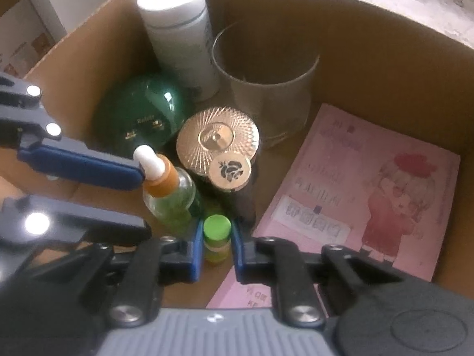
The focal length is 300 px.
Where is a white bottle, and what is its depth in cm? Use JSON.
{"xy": [176, 26], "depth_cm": 20.9}
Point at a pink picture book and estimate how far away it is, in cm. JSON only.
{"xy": [372, 189], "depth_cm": 21.0}
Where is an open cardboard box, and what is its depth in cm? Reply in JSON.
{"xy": [372, 11], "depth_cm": 16.1}
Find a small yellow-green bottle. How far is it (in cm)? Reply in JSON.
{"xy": [216, 236], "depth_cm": 13.2}
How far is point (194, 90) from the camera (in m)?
0.262
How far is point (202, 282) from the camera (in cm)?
20.7
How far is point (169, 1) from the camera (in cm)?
20.5
